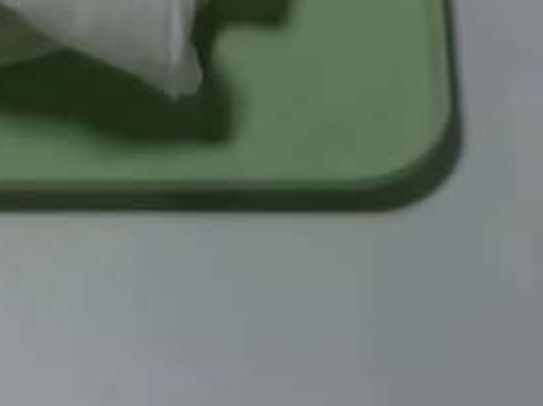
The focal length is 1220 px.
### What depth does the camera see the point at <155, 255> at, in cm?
38.7 cm

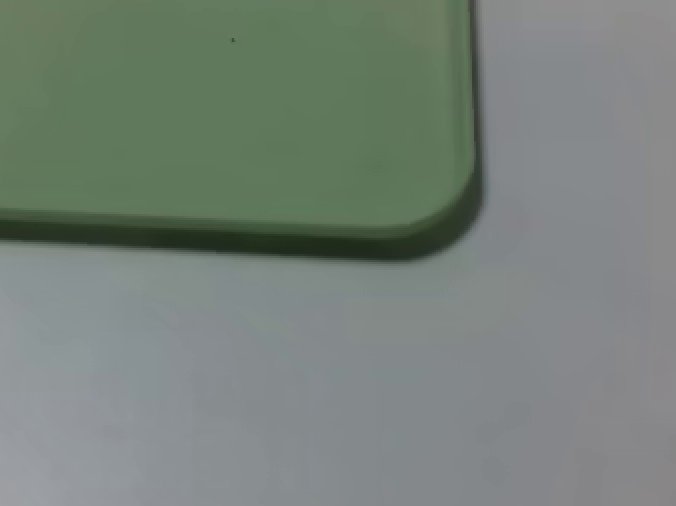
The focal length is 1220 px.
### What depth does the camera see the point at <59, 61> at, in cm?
42.7 cm

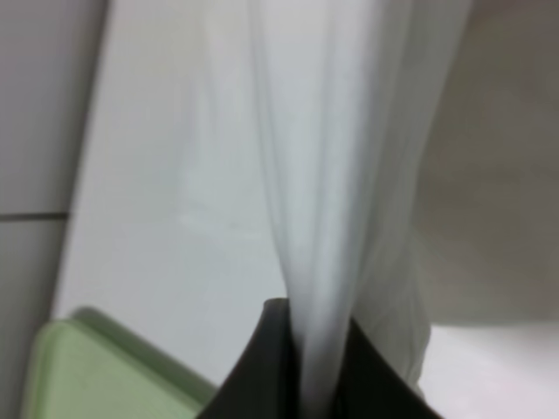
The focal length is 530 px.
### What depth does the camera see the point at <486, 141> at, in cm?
19.8 cm

